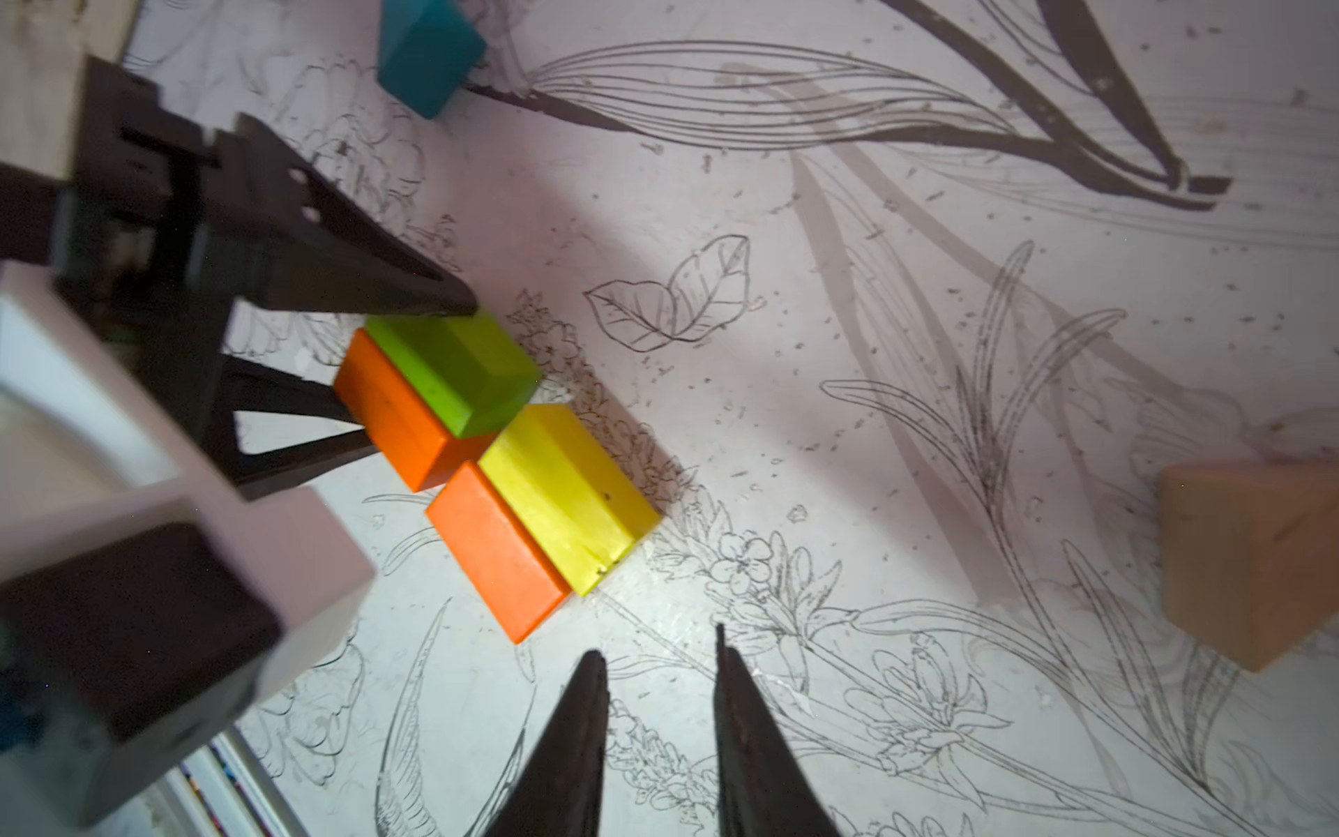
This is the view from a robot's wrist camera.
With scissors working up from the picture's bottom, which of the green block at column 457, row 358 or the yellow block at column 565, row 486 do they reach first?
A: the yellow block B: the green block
A
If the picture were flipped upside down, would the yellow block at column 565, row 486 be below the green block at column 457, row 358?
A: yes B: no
B
